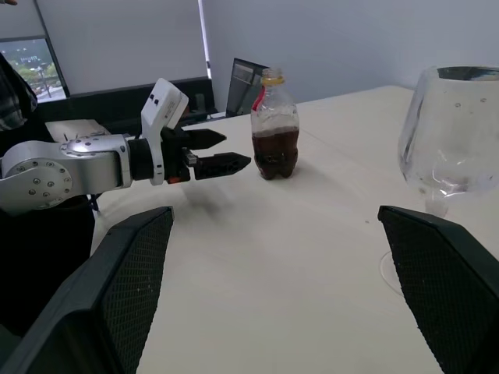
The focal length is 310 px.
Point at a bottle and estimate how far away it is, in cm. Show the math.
Location: (274, 113)
Edges: (275, 69), (275, 177)
Size in the image = 177 - 69 = 108 px
Real size ≈ 14.8 cm
Distance from the camera = focal length · real size / size in the image = 310 · 14.8 / 108 = 42.5 cm
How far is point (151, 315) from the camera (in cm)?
7.8
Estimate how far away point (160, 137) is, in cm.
34.1
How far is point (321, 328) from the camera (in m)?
0.240
